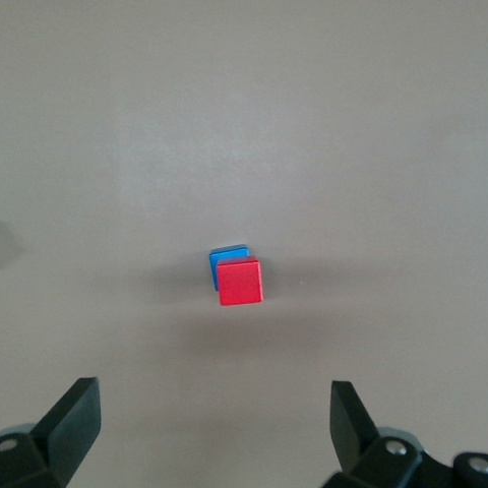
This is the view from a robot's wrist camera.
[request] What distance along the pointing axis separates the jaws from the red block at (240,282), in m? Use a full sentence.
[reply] Depth-wise, along the approach, the red block at (240,282) lies in front of the fingers by 0.283 m.
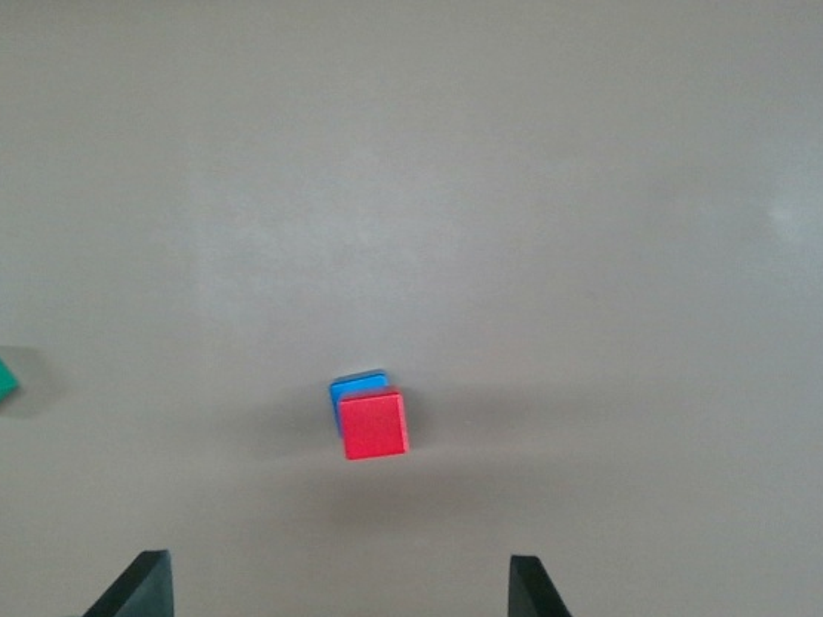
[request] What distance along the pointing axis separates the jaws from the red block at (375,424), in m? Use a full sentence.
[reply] Depth-wise, along the approach, the red block at (375,424) lies in front of the fingers by 0.281 m.
